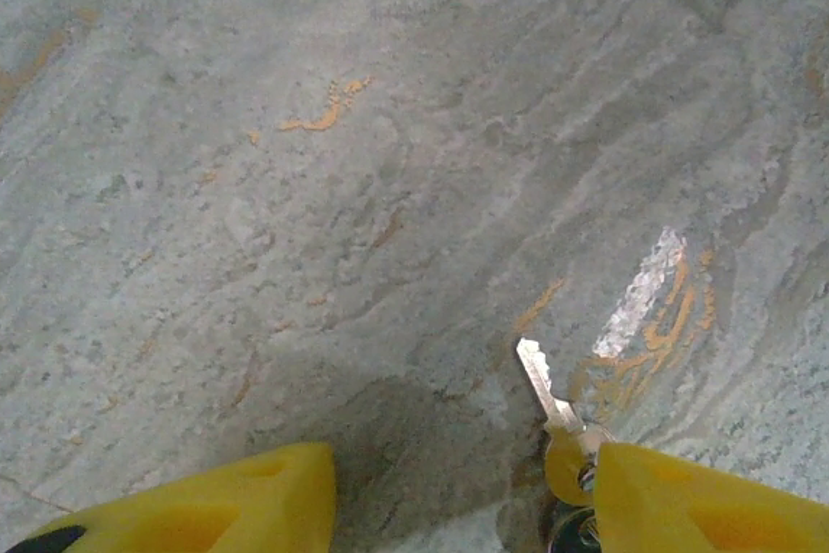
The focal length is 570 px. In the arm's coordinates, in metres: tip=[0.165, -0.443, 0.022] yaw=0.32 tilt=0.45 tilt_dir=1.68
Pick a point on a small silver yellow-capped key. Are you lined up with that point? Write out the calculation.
Small silver yellow-capped key: pixel (537, 380)
Going straight down, the gripper lands at: (462, 466)
Gap right in the image ≈ 0.012 m
Gap up in the image ≈ 0.015 m
Image right, in the arm's axes = (cos(yaw), sin(yaw)) = (cos(0.32), sin(0.32)) = (0.949, 0.315)
Image up, in the arm's axes = (-sin(yaw), cos(yaw)) = (-0.315, 0.949)
Move = gap right × image right + gap up × image up = 0.012 × (0.949, 0.315) + 0.015 × (-0.315, 0.949) = (0.007, 0.018) m
New position = tip + move = (0.165, -0.443) + (0.007, 0.018) = (0.172, -0.425) m
Length of the move = √(0.007² + 0.018²) = 0.019 m
Lined up (within 0.02 m)? 0.019 < 0.02, so yes
